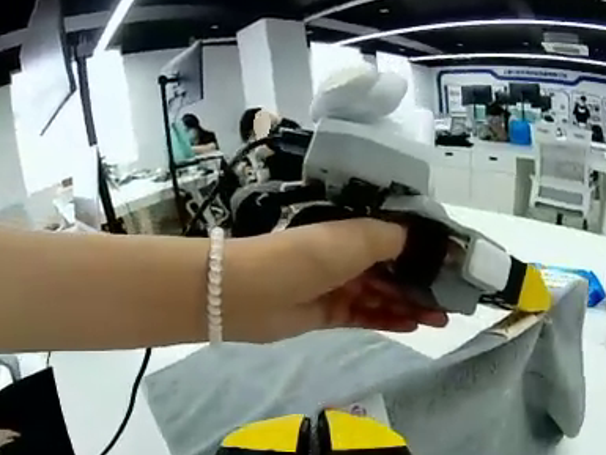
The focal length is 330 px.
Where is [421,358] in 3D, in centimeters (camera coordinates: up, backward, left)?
(-17.8, -41.6, -16.5)

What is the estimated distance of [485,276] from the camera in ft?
0.485

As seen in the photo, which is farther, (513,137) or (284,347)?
(513,137)

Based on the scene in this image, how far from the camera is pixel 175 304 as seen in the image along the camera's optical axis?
138 mm

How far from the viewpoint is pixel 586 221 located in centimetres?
189.6

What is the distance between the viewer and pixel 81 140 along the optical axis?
3717mm

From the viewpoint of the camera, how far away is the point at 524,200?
238.3cm

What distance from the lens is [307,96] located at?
15.777 ft

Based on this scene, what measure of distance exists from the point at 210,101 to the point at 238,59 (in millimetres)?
917

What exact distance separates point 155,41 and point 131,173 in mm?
2576

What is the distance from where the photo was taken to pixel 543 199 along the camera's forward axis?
2.084 meters

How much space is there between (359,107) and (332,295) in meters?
0.104

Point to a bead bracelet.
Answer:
(214,284)

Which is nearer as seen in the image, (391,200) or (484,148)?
(391,200)

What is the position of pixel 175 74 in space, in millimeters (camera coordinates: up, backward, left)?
(977, -1828, 787)

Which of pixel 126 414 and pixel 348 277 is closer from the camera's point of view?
pixel 348 277

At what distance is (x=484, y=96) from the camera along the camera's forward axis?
491.8cm

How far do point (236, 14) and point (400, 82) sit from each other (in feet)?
16.515
